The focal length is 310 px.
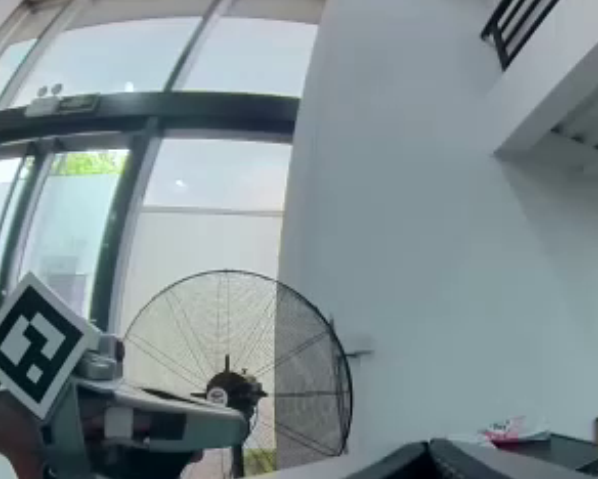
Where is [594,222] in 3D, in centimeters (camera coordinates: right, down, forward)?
(194.3, -20.7, 145.5)

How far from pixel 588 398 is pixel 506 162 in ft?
5.09

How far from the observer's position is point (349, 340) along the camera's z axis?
1.27m

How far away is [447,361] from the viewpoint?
1204 millimetres

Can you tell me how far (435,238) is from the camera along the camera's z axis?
4.708ft

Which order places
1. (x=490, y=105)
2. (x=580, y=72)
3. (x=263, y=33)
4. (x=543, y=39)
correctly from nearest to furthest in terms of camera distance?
1. (x=580, y=72)
2. (x=543, y=39)
3. (x=490, y=105)
4. (x=263, y=33)

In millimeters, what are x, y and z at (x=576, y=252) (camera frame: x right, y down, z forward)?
(1658, 24, 1374)

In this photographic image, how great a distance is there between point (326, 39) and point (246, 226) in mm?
1316

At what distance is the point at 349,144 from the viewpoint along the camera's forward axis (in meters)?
1.65

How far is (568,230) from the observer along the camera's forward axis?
143.2 centimetres

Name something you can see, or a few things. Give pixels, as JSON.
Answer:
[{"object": "fan", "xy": [236, 373]}]

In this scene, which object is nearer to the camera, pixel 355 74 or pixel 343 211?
pixel 343 211

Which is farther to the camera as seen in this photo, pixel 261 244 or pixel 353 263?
pixel 261 244

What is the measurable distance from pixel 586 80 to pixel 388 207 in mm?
1187

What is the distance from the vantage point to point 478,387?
114.0 centimetres

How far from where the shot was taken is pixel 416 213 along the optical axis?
58.58 inches

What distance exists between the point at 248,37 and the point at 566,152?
2442 mm

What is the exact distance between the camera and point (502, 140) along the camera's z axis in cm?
155.2
